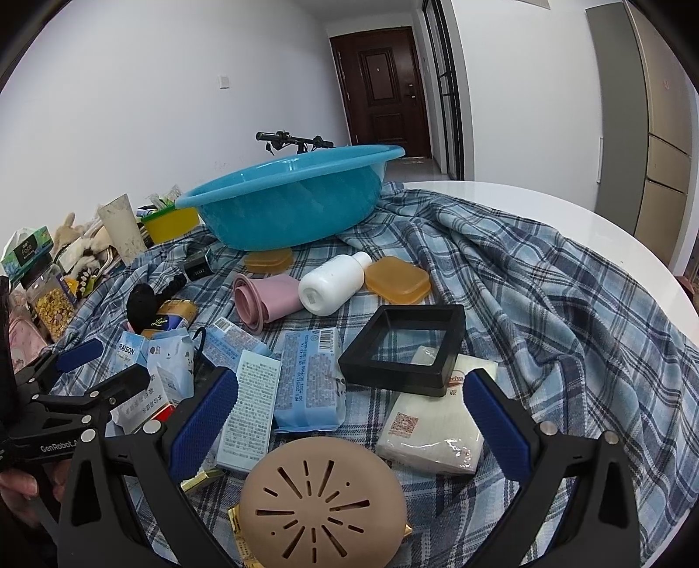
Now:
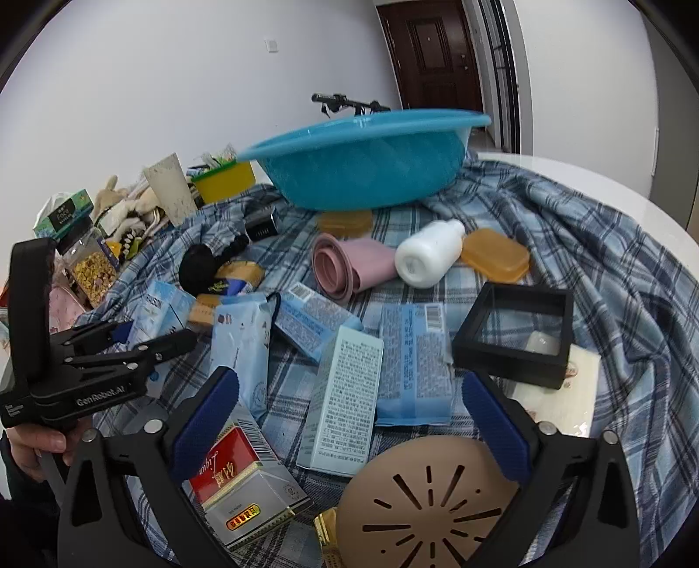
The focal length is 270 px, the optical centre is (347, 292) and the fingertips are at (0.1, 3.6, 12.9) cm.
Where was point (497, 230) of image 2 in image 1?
[401, 257]
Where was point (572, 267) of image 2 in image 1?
[473, 283]
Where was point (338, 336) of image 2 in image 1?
[241, 358]
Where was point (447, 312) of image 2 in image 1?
[346, 335]
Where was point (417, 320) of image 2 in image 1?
[311, 343]
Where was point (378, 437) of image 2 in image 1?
[283, 443]
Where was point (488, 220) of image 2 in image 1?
[395, 248]
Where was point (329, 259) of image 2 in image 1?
[243, 295]
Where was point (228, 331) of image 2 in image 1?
[157, 360]
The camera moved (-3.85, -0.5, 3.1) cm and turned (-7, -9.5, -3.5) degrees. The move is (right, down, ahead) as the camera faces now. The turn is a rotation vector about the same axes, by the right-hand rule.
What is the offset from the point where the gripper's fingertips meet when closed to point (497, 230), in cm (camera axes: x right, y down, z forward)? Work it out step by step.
In image 1: (401, 257)
Lens distortion: too large to triangulate
Depth by eye ≈ 22.7 cm
Right of the camera ≈ 14.5 cm
Down from the camera ≈ -5.9 cm
From the fingertips = (right, down, depth) - fingertips = (14.5, -5.9, 22.7) - (0.1, 3.6, 12.9) = (14.4, -9.5, 9.8) cm
Would closing now pinch that exact spot? no
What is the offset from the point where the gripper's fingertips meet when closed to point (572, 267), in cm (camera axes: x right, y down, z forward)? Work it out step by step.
In image 1: (473, 283)
Lens distortion: too large to triangulate
Depth by eye ≈ 16.0 cm
Right of the camera ≈ 18.1 cm
Down from the camera ≈ -2.0 cm
From the fingertips = (right, down, depth) - fingertips = (18.1, -2.0, 16.0) - (0.1, 3.6, 12.9) = (18.0, -5.6, 3.1) cm
Would closing now pinch that exact spot? no
